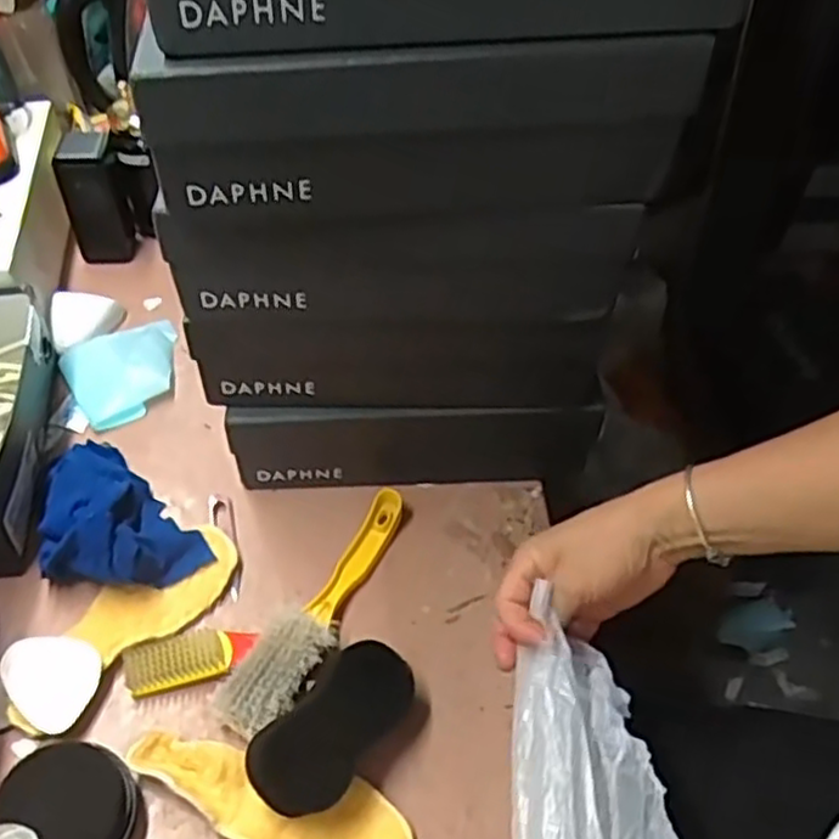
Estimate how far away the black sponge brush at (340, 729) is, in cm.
58.9
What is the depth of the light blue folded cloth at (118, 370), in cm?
82.3
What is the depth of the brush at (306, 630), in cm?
65.0
